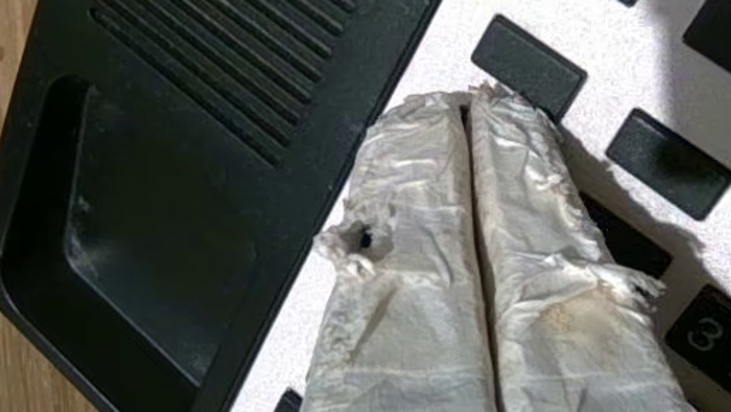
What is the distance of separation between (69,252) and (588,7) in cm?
12.9

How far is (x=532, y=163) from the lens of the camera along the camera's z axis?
104 millimetres

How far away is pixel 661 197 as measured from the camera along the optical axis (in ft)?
0.374

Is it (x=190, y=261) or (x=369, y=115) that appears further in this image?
(x=190, y=261)

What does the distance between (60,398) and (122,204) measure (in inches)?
3.36

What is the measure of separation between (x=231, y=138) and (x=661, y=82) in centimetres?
6.9

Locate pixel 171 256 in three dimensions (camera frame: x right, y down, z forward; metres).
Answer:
(-0.037, 0.010, 0.175)

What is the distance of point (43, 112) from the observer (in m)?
0.173

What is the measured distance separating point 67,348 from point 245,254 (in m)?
0.053

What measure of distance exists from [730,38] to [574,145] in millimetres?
23

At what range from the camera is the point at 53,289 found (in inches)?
7.67

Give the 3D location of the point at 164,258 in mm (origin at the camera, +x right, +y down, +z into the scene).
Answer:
(-39, 10, 176)

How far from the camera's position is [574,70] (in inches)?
4.54

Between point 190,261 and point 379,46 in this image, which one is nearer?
point 379,46

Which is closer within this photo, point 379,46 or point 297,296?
point 379,46

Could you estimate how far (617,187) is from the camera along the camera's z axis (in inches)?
4.58

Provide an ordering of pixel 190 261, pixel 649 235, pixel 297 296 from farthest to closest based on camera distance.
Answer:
pixel 190 261, pixel 297 296, pixel 649 235

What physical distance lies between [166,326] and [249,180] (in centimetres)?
5.1

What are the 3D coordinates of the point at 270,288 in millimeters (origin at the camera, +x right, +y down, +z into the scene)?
(-16, 14, 151)

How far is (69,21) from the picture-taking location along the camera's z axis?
0.161 meters

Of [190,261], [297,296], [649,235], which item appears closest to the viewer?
[649,235]

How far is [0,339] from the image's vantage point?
0.249 m

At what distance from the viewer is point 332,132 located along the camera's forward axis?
0.137m
